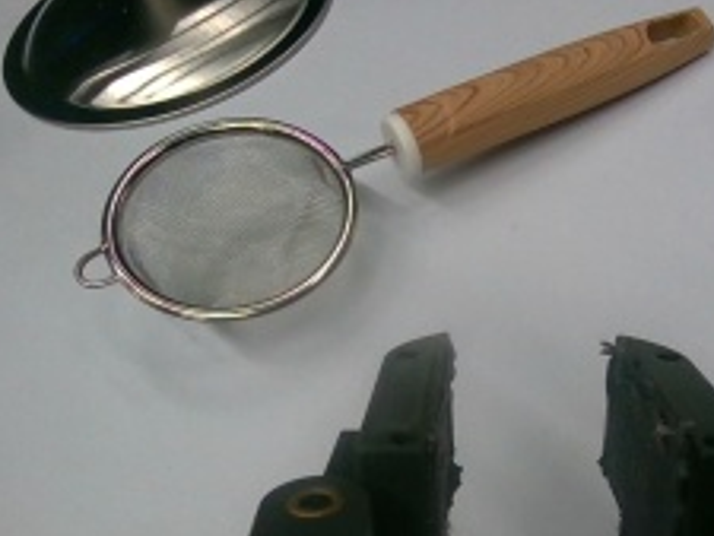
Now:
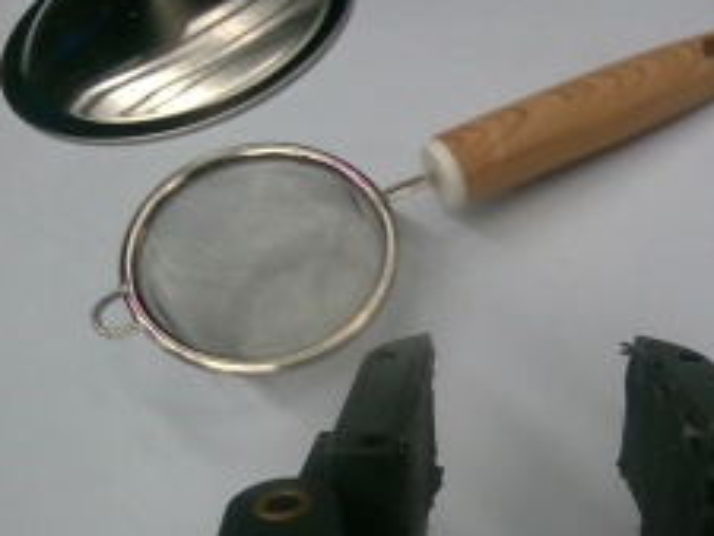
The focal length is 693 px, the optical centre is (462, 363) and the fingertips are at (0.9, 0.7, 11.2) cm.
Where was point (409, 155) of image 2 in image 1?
[374, 131]
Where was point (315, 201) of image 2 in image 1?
[285, 172]
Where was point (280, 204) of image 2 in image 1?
[253, 175]
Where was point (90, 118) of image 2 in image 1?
[85, 106]
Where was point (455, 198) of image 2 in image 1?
[412, 167]
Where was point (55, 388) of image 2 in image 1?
[44, 342]
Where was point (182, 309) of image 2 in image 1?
[160, 268]
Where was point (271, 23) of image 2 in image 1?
[254, 19]
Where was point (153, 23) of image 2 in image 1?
[146, 20]
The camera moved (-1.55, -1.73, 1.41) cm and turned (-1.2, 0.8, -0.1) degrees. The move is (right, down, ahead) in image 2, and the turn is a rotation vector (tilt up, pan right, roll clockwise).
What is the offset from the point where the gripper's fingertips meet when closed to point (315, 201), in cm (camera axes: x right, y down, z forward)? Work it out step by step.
In image 1: (285, 172)
Lens distortion: small
Corrected for the turn = (285, 172) rotated by (1.2, -0.8, 0.1) degrees = (274, 155)
Disparity in y = 155 - 201 = -46 px
Pixels from centre = 155 - 363 = -208 px
Depth = (focal length * move down - pixels from centre * move ahead) / disparity = (693 * (-1.73) - (-208) * 1.41) / (-46) = (-1198.89 - (-293.28)) / (-46) = -905.61 / (-46) = 19.7 cm
Right of the camera = (x - centre x) * depth / focal length = (315 - 462) * 19.7 / 693 = -4.2 cm
Down from the camera = (y - centre y) * depth / focal length = (201 - 363) * 19.7 / 693 = -4.6 cm
From the fingertips = (right, down, depth) - fingertips = (-4.2, -4.6, 19.7) - (0.9, 0.7, 11.2) = (-5.1, -5.3, 8.5) cm
Would closing now pinch that exact spot? no
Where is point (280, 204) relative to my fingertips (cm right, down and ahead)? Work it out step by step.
In image 1: (253, 175)
Lens distortion: small
Corrected for the turn = (253, 175) rotated by (1.2, -0.8, 0.1) degrees = (241, 158)
Disparity in y = 158 - 204 = -46 px
Pixels from centre = 158 - 363 = -205 px
Depth = (focal length * move down - pixels from centre * move ahead) / disparity = (693 * (-1.73) - (-205) * 1.41) / (-46) = (-1198.89 - (-289.05)) / (-46) = -909.84 / (-46) = 19.8 cm
Right of the camera = (x - centre x) * depth / focal length = (280 - 462) * 19.8 / 693 = -5.2 cm
Down from the camera = (y - centre y) * depth / focal length = (204 - 363) * 19.8 / 693 = -4.5 cm
From the fingertips = (right, down, depth) - fingertips = (-5.2, -4.5, 19.8) - (0.9, 0.7, 11.2) = (-6.1, -5.2, 8.6) cm
Would closing now pinch that exact spot? no
